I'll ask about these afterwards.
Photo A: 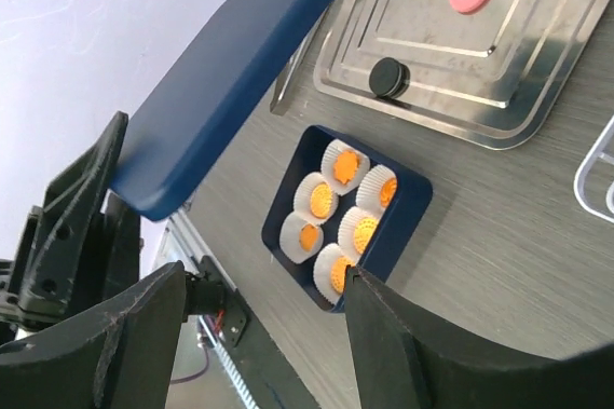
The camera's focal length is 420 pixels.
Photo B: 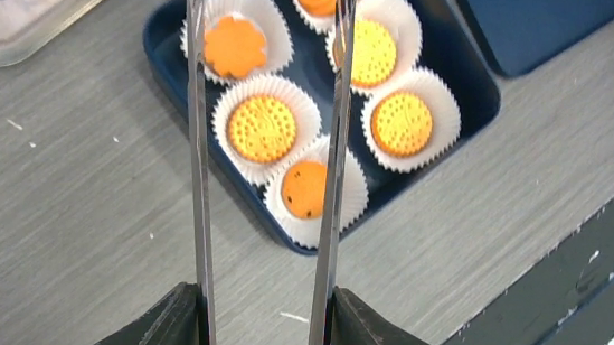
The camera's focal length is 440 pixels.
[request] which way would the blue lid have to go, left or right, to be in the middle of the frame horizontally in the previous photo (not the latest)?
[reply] right
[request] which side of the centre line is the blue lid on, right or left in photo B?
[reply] right
